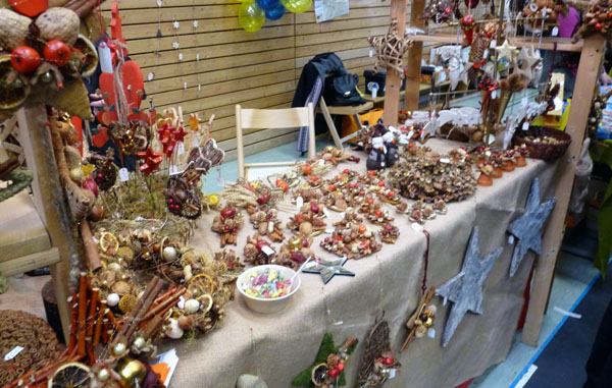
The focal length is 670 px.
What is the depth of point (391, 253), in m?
2.024
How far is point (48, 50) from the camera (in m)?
1.310
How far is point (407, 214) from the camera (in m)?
2.250
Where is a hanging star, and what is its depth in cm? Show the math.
Pixel: (467, 285)
Endpoints: (443, 346), (477, 227)
Span in pixels = √((477 - 443)² + (346 - 227)²) = 124 px
Physical span ≈ 44.7 cm
Depth = focal length · physical span / span in pixels = 670 · 44.7 / 124 = 241.5 cm
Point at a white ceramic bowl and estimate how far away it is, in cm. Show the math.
Pixel: (271, 301)
Endpoints: (240, 292), (299, 286)
Span in pixels = √((299 - 240)² + (292 - 286)²) = 59 px
Physical span ≈ 15.3 cm
Depth = focal length · physical span / span in pixels = 670 · 15.3 / 59 = 173.7 cm
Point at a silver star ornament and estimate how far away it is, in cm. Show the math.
Pixel: (529, 226)
Endpoints: (511, 276), (539, 180)
Span in pixels = √((539 - 511)² + (276 - 180)²) = 100 px
Physical span ≈ 40.6 cm
Depth = focal length · physical span / span in pixels = 670 · 40.6 / 100 = 272.0 cm
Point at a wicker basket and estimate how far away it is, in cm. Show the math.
Pixel: (542, 146)
Endpoints: (512, 137), (568, 146)
Span in pixels = √((568 - 512)² + (146 - 137)²) = 57 px
Physical span ≈ 22.9 cm
Depth = focal length · physical span / span in pixels = 670 · 22.9 / 57 = 269.2 cm
